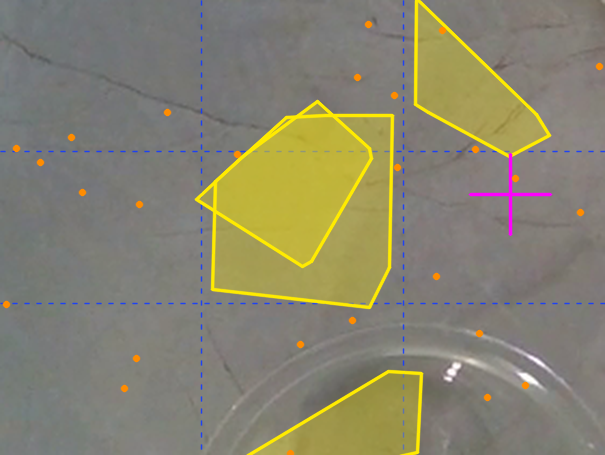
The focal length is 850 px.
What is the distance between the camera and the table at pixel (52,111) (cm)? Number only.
15.9
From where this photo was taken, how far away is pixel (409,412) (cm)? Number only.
14.7
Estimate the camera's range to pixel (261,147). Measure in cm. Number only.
15.5
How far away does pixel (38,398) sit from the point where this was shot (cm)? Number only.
15.3
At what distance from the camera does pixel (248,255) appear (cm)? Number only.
15.3
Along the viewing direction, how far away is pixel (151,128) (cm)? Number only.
15.7
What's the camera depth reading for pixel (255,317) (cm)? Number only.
15.1
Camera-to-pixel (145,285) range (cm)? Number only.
15.4
